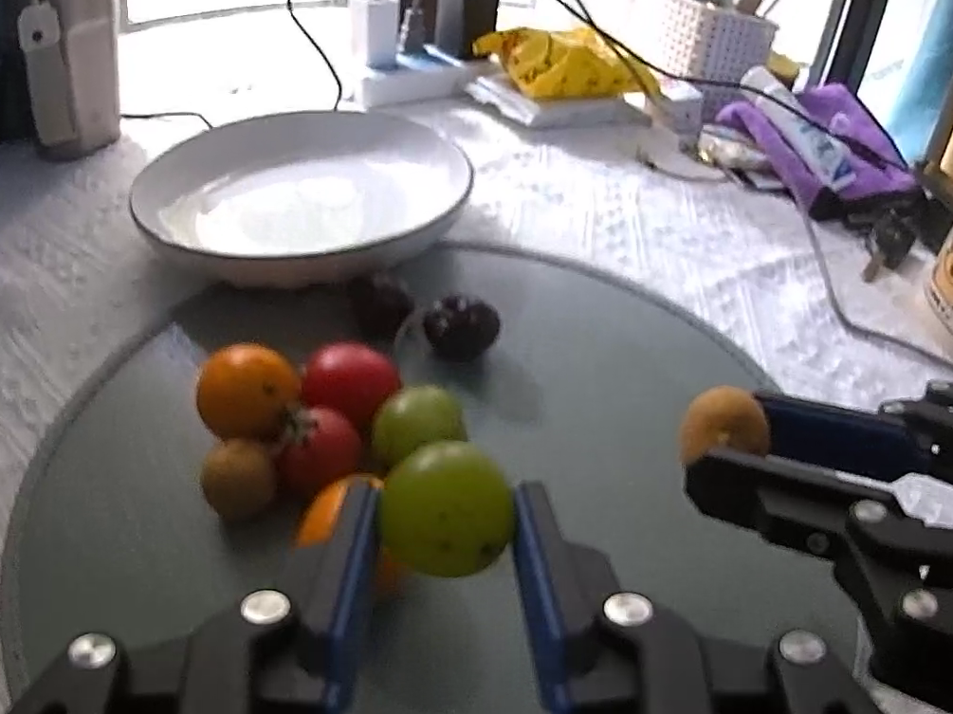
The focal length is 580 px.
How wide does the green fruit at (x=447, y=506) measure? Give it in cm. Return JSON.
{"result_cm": 2.6}

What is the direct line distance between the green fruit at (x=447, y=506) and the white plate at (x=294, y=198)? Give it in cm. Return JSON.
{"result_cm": 24.0}

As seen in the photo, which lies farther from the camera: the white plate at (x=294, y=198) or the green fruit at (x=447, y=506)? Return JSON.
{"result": "white plate"}

